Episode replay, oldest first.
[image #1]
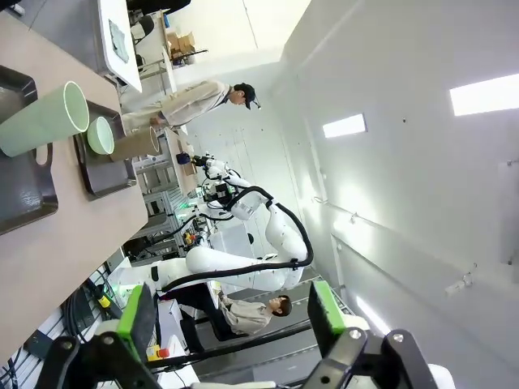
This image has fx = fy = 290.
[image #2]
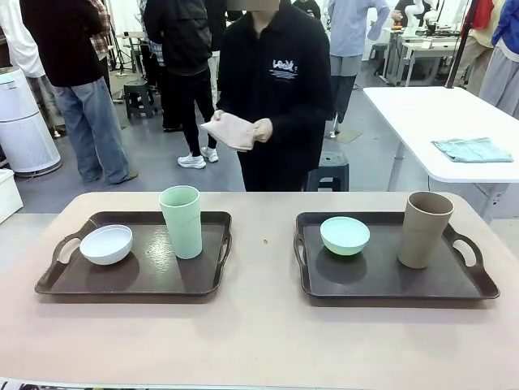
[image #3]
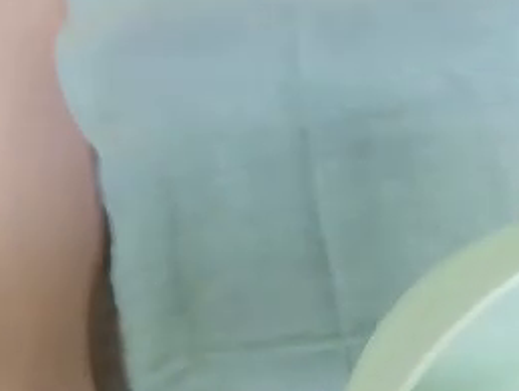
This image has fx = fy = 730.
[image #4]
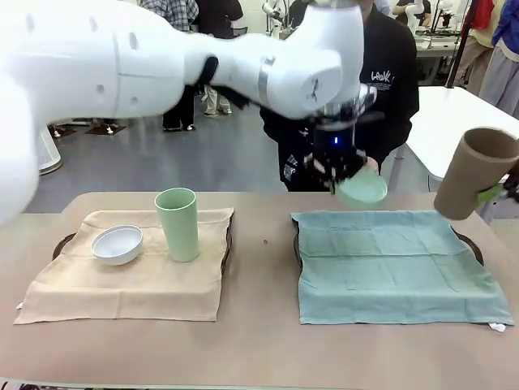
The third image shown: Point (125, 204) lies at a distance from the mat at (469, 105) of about 15 cm.
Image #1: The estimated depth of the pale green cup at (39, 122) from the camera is 35 cm.
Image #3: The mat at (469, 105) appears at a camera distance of 31 cm.
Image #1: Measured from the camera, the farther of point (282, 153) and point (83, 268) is point (282, 153).
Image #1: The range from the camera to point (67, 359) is 8 cm.
